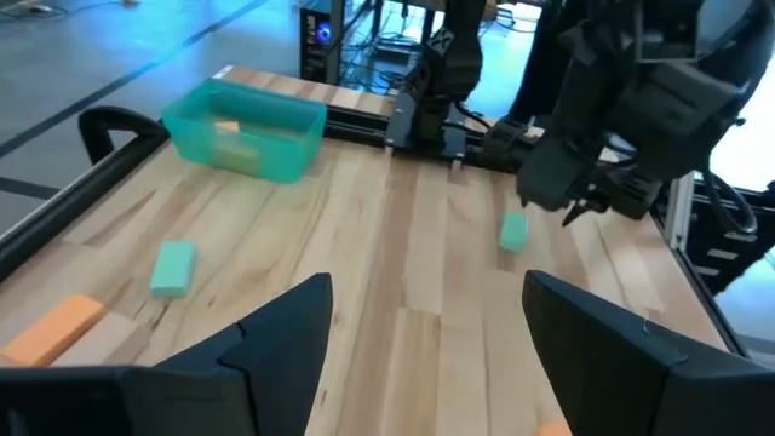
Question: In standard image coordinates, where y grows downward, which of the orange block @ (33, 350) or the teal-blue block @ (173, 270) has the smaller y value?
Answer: the teal-blue block

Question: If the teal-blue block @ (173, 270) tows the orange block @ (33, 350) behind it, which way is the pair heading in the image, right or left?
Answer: right

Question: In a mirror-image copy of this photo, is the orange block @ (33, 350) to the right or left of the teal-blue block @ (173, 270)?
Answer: right

